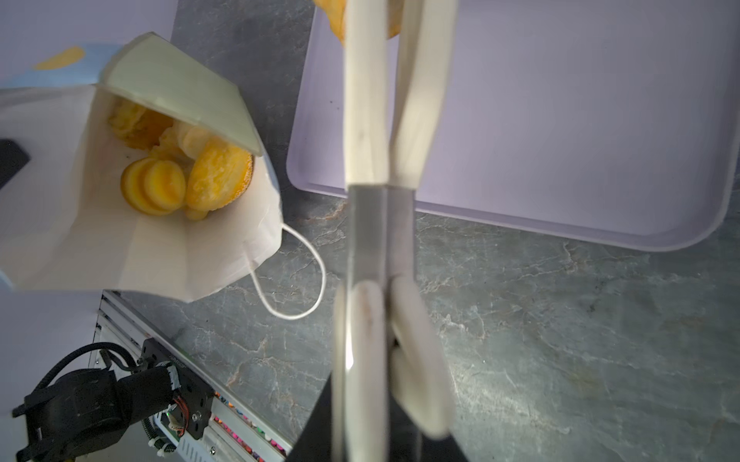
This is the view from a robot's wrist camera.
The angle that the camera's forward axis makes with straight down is 28°.
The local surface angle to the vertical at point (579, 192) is 88°.
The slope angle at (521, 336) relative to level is 0°.
